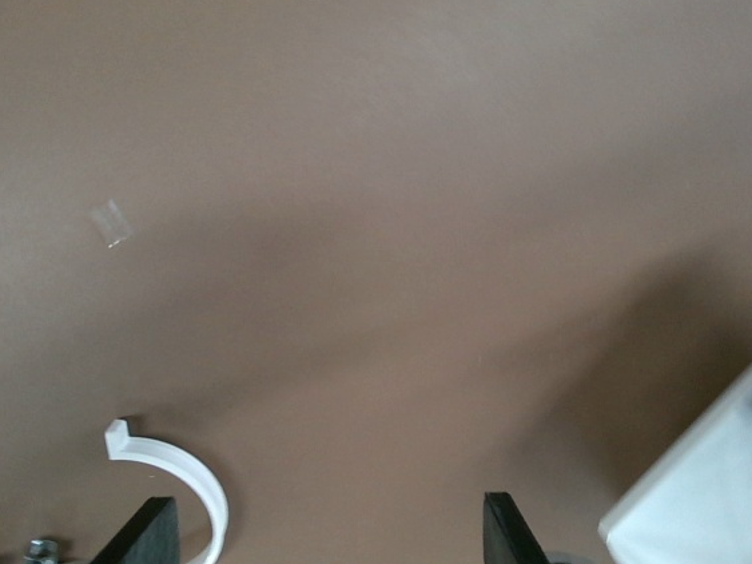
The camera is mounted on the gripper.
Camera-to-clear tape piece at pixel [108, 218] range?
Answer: 386 mm
